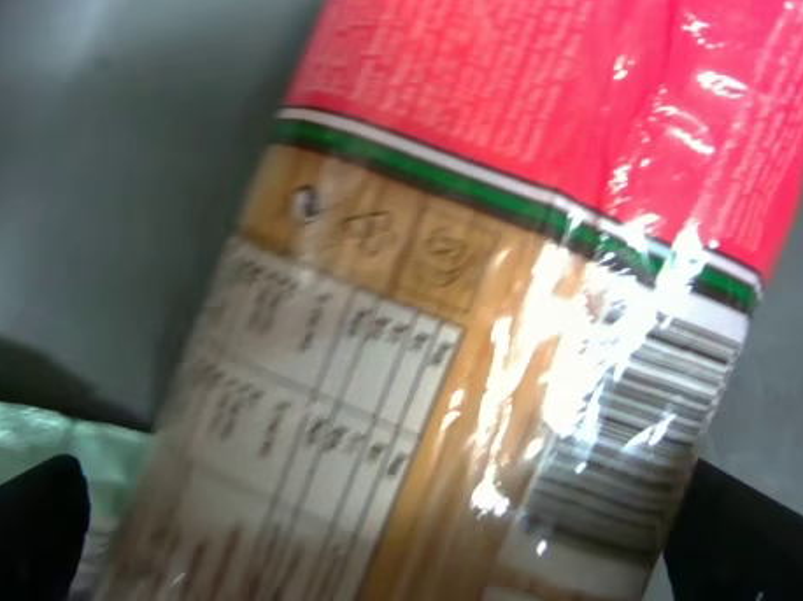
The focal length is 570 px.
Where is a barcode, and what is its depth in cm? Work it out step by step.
Location: (609, 484)
Edge pixels: (587, 540), (674, 320)
Apparent size = √((674 − 587)² + (540 − 320)²) = 237 px
Actual size ≈ 3.3 cm
Distance from the camera = focal length × actual size / apparent size = 570 × 3.3 / 237 = 7.9 cm
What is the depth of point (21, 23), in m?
0.11
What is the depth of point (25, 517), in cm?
8.0
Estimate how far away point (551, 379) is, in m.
0.08
